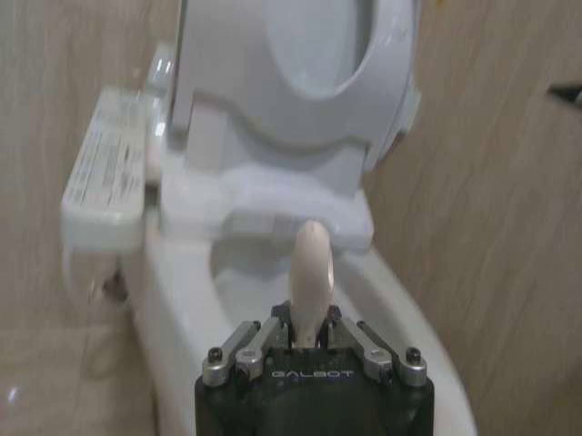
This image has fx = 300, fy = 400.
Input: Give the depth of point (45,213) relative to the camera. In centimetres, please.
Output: About 66.5 centimetres.
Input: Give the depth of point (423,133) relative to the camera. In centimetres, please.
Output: About 85.5 centimetres.
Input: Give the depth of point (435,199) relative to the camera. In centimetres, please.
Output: About 81.1 centimetres.
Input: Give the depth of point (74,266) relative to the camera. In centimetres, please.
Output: About 71.5 centimetres.
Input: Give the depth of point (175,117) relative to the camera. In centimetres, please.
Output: About 41.3 centimetres.
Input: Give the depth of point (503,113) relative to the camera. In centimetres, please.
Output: About 68.0 centimetres.
